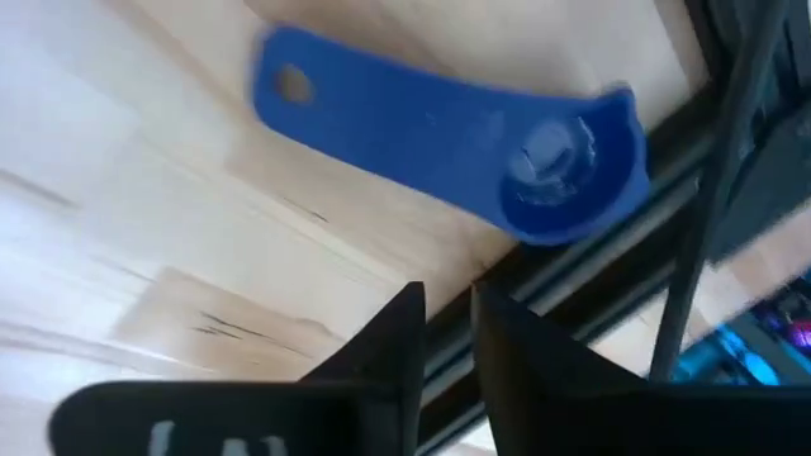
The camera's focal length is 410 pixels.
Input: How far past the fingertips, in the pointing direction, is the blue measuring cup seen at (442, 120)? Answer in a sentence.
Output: Looking down the gripper's axis, the fingertips are behind the blue measuring cup seen at (442, 120) by 2.7 cm.
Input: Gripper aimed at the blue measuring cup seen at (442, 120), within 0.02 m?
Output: no
